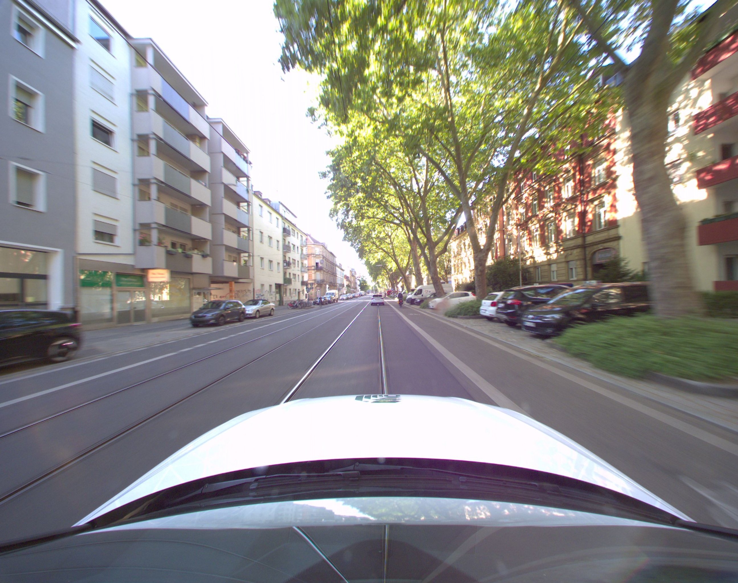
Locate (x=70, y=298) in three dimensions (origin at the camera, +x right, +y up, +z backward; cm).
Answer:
(-1476, -42, -1342)

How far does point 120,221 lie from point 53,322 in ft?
38.6

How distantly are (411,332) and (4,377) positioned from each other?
35.8ft

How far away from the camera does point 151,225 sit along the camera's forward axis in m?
17.2

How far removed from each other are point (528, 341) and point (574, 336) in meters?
1.83

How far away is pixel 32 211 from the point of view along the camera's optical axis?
12.0 meters

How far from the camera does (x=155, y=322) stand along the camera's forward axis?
18.8 metres

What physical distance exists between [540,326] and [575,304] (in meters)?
1.18

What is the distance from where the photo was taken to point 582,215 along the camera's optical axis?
22355 millimetres

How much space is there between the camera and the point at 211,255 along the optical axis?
24817 millimetres

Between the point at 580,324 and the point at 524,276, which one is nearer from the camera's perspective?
the point at 580,324

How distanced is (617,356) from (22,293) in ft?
74.5

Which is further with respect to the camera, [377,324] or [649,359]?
[377,324]

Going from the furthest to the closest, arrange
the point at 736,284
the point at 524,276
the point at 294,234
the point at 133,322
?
the point at 294,234, the point at 524,276, the point at 133,322, the point at 736,284

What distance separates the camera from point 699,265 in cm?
1452

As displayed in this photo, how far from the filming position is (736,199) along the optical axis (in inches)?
544

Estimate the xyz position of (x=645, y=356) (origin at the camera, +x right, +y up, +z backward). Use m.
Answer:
(4.79, -1.16, -4.87)

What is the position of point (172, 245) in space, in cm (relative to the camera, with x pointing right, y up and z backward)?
(-1626, 354, -2225)

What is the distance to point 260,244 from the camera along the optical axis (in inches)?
1415

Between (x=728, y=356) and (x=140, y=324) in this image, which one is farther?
(x=140, y=324)

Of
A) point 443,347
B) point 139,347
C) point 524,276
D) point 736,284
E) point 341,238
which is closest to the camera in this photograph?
point 443,347

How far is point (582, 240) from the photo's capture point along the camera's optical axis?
22308mm

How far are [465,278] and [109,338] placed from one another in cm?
5057
